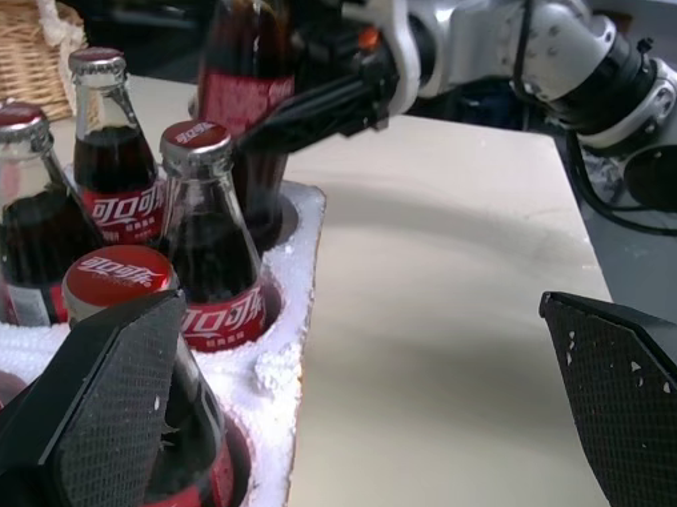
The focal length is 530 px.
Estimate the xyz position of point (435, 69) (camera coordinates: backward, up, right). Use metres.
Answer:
(-0.319, 0.110, 0.057)

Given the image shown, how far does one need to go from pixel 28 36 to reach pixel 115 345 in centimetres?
61.7

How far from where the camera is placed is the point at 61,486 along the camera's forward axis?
0.179ft

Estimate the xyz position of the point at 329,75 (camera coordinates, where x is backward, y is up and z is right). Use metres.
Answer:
(-0.280, 0.094, -0.005)

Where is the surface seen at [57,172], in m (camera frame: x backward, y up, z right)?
(-0.223, 0.036, -0.122)

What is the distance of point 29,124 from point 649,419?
22.1cm

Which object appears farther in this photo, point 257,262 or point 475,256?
point 475,256

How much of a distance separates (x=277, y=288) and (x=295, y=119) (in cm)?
8.4

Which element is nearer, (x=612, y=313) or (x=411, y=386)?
(x=612, y=313)

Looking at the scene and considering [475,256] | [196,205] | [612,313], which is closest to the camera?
[612,313]

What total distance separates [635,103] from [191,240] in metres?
0.29

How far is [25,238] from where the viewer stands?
0.22m

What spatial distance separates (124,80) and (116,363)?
24.9cm

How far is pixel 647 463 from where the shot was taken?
0.07 m

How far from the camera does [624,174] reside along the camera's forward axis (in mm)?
375

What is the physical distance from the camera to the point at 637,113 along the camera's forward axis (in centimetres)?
33.7

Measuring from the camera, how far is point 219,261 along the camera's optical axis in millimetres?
222

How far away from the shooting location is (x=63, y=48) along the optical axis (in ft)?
1.87

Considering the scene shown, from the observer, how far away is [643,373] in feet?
0.24

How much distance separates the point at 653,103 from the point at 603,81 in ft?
0.12

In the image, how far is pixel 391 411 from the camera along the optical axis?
31.7cm

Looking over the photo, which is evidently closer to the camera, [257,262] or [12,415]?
[12,415]

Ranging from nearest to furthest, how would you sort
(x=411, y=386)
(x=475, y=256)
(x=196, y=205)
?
(x=196, y=205) → (x=411, y=386) → (x=475, y=256)
